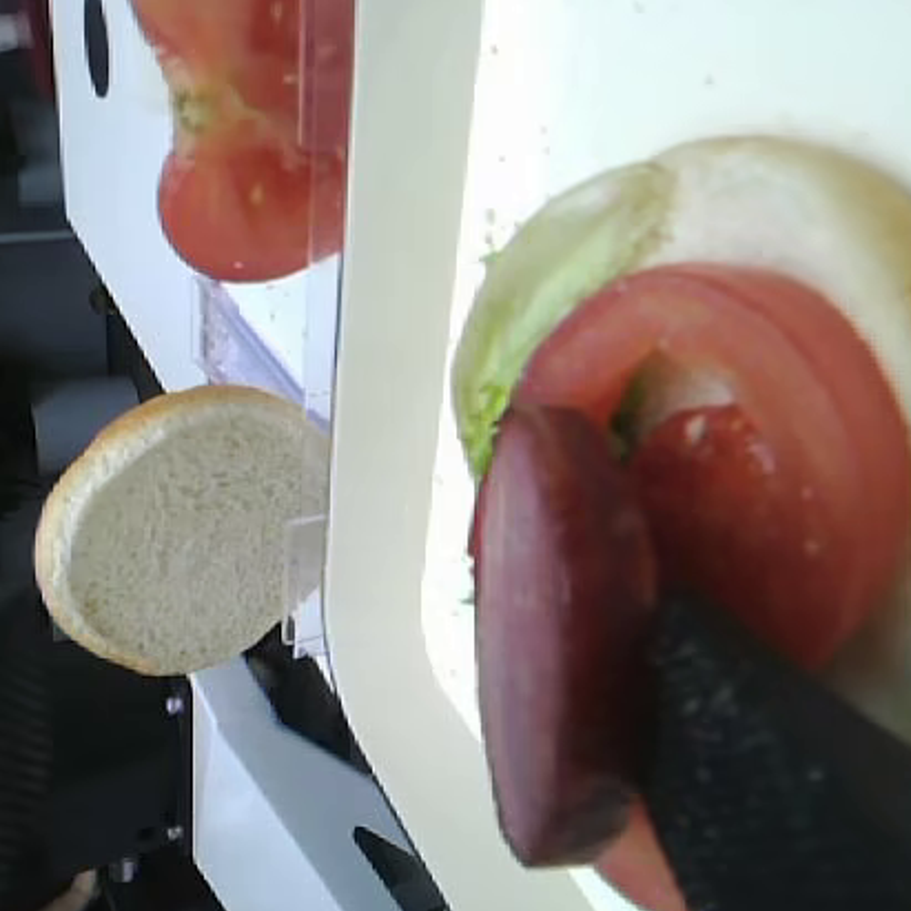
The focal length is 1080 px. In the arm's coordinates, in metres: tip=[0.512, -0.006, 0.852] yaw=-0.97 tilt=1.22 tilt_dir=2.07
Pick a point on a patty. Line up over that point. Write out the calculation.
Patty: pixel (557, 646)
Where the gripper would land: (521, 634)
Gap right in the picture ~ 0.009 m
Gap up in the picture ~ 0.004 m
Picture right, in the arm's axes = (cos(yaw), sin(yaw)) = (cos(-0.97), sin(-0.97)) = (0.565, -0.825)
Picture up, in the arm's axes = (-sin(yaw), cos(yaw)) = (0.825, 0.565)
Move = gap right * picture right + gap up * picture up = 0.009 * (0.565, -0.825) + 0.004 * (0.825, 0.565) = (0.008, -0.005) m
New position = tip + move = (0.512, -0.006) + (0.008, -0.005) = (0.520, -0.011) m
Distance to move = sqrt(0.008**2 + (-0.005)**2) = 0.009 m
Lined up already (within 0.02 m)? 0.009 < 0.02, so yes
